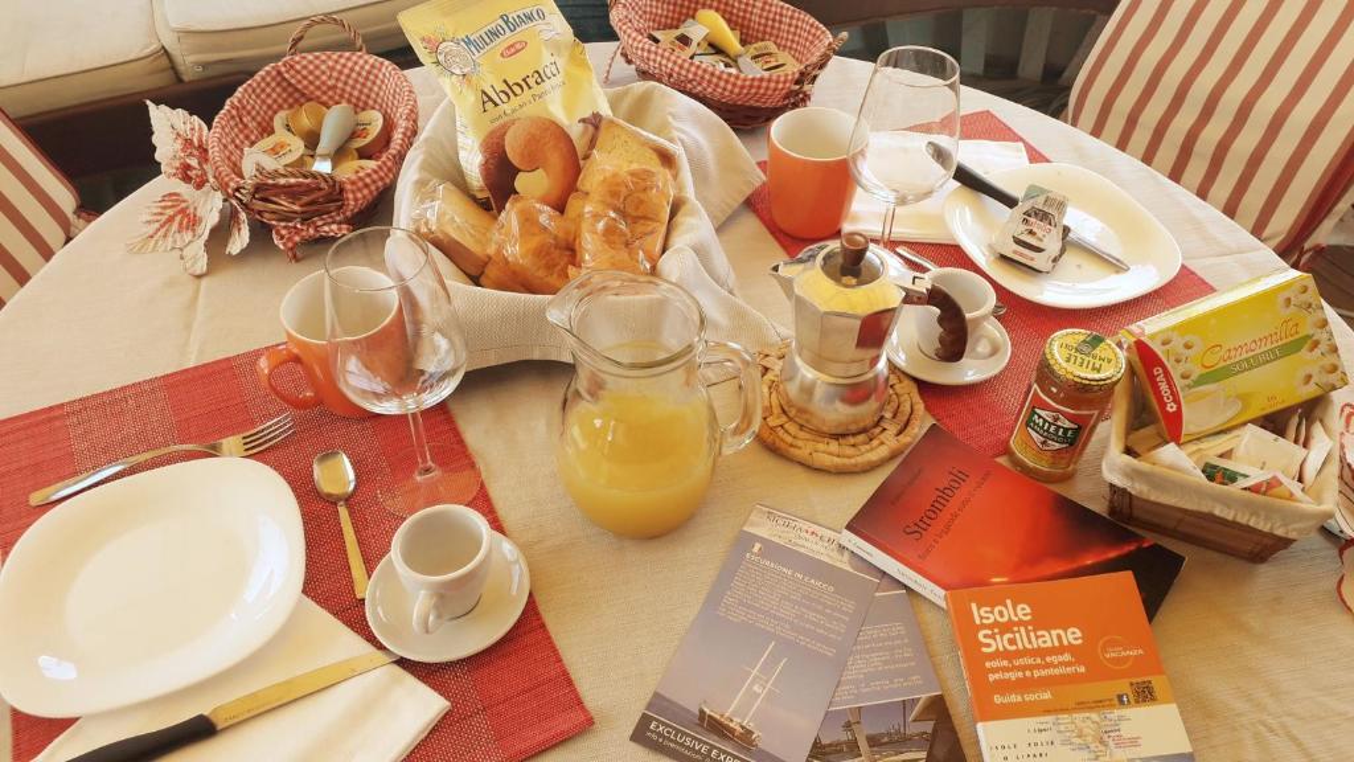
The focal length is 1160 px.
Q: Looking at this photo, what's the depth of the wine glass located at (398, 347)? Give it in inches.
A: ~28.3 inches.
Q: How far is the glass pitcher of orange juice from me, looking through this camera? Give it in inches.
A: ~27.9 inches.
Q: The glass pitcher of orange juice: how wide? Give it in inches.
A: ~6.4 inches.
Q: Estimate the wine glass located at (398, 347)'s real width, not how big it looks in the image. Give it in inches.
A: ~3.2 inches.
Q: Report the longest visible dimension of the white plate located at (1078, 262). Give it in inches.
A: ~7.8 inches.
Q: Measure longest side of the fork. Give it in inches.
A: ~7.5 inches.
